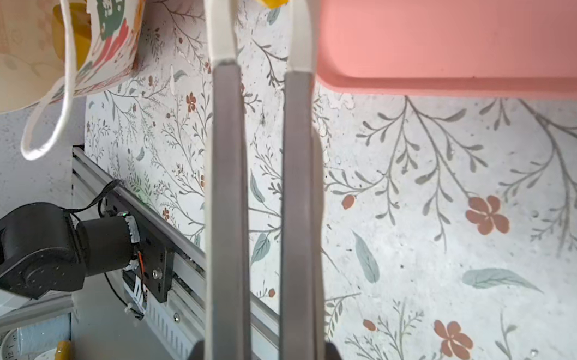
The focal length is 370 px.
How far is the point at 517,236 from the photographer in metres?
0.17

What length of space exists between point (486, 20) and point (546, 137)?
55 mm

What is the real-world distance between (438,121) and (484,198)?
1.61 inches

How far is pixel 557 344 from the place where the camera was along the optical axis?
16.5 centimetres

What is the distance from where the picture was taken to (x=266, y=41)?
27.7 cm

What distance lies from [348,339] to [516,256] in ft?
0.37

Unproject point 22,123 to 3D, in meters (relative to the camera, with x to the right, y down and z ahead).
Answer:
(-0.468, -0.093, 0.608)

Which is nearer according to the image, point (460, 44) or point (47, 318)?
point (460, 44)

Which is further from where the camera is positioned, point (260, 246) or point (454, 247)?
point (260, 246)

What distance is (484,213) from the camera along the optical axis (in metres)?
0.18

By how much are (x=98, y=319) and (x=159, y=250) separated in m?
0.30

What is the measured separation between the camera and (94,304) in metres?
0.62

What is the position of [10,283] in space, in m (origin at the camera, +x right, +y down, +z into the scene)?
(-0.278, 0.096, 0.354)

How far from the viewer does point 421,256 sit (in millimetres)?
204

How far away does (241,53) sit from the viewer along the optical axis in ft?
0.98

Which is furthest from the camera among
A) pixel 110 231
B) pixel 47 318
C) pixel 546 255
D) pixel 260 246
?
pixel 47 318

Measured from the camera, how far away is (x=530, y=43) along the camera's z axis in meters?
0.16

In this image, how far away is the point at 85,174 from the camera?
62.9cm

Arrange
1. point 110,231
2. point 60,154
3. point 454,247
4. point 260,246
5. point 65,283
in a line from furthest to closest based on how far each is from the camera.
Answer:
point 60,154
point 110,231
point 65,283
point 260,246
point 454,247

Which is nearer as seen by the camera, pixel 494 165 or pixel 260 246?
pixel 494 165

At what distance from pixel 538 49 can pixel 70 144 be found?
2.401 ft

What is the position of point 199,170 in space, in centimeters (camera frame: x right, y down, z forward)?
(-8.8, -1.0, 35.6)

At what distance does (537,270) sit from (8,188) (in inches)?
29.74
